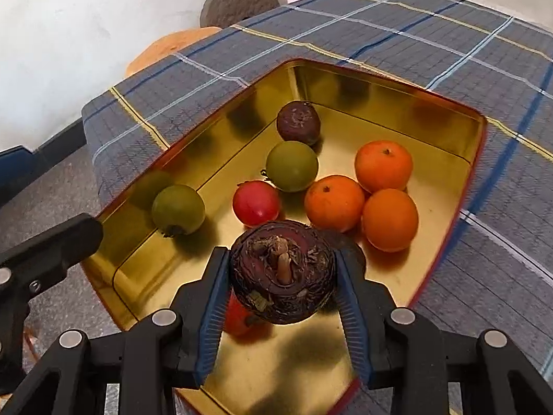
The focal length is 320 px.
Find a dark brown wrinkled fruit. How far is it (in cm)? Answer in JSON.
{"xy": [282, 279], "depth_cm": 10.0}
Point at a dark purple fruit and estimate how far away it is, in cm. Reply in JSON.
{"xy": [297, 122], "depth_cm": 24.8}
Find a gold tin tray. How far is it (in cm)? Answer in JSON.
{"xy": [284, 389], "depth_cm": 14.1}
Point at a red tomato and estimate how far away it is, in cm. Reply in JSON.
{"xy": [257, 204], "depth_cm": 19.8}
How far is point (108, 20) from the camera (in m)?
1.24
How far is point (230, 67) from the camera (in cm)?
38.7
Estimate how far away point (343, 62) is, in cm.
34.7
